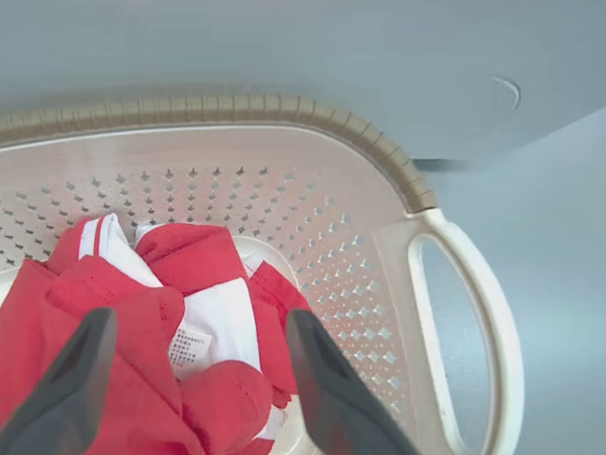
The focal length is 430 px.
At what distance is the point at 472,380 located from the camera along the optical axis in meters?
0.395

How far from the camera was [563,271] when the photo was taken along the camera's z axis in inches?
18.20

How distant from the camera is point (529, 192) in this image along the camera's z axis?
45.9 cm

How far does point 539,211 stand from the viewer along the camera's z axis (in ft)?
1.513

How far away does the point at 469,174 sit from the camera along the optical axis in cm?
43.1

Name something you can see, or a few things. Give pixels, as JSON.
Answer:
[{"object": "basket", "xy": [70, 122]}, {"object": "clothes", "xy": [162, 435]}]

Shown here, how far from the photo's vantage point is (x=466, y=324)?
0.401m

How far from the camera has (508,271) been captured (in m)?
0.433
